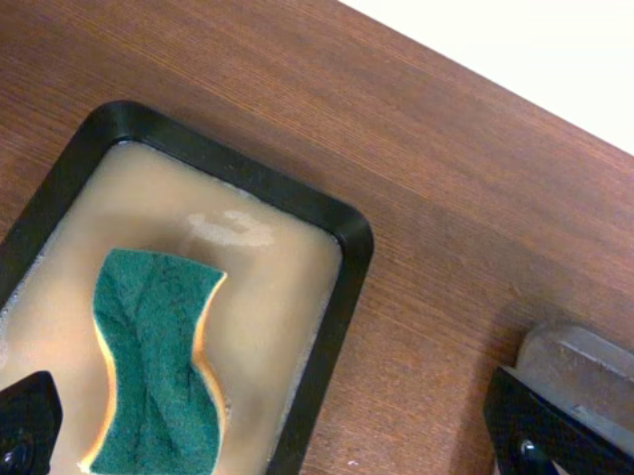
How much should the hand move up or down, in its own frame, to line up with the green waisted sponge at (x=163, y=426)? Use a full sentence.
In the end effector's frame, the vertical correction needed to align with the green waisted sponge at (x=163, y=426) is 10.9 centimeters down.
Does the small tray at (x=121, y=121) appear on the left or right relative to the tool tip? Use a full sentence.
The side of the gripper that the small tray at (x=121, y=121) is on is the left.
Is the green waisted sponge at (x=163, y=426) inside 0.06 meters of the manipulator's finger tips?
no
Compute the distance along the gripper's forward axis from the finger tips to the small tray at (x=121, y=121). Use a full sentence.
Projected onto the approach axis, the distance from the fingertips to the small tray at (x=121, y=121) comes to 21.0 centimeters.
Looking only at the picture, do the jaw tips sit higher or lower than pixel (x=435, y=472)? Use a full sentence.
In the picture, the jaw tips appear higher than pixel (x=435, y=472).
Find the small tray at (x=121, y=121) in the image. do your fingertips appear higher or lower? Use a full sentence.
The fingertips are lower in the image.
